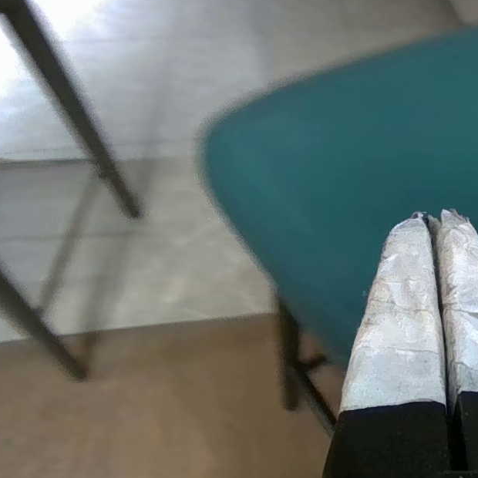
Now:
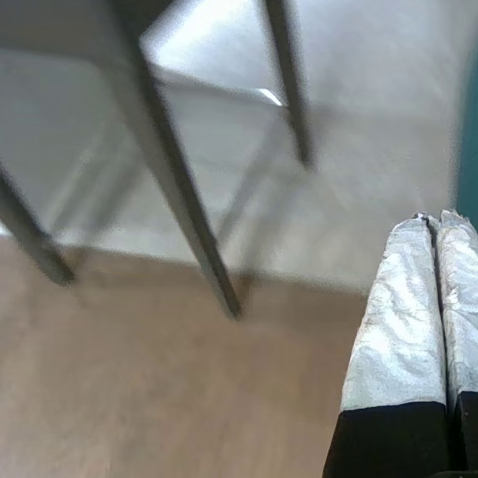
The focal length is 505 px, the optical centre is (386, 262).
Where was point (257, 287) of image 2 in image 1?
[102, 345]
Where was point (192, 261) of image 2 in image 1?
[22, 338]
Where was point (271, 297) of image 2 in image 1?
[119, 352]
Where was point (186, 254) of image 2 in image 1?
[12, 332]
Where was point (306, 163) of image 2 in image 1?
[137, 216]
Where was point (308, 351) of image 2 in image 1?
[165, 393]
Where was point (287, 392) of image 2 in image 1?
[149, 438]
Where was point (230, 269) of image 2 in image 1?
[66, 335]
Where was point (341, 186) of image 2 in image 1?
[176, 231]
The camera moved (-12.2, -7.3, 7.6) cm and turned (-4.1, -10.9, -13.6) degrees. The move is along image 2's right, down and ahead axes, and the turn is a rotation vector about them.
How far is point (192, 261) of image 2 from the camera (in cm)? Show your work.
Same point in image 1: (22, 338)
Lens distortion: too large to triangulate
Depth ≈ 102.9 cm
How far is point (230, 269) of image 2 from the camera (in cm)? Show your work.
Same point in image 1: (66, 335)
Lens distortion: small
With the camera's turn undone = (66, 335) rotated by (4.1, 10.9, 13.6) degrees = (184, 235)
Disparity in x = 184 − 230 = -46 px
Pixels from centre = 184 − 386 = -202 px
Depth = (focal length × move right − pixels from centre × move ahead) ÷ disparity = (505 × (-12.2) − (-202) × 7.6) ÷ (-46) = (-6161 − (-1535.2)) ÷ (-46) = -4625.8 ÷ (-46) = 100.6 cm
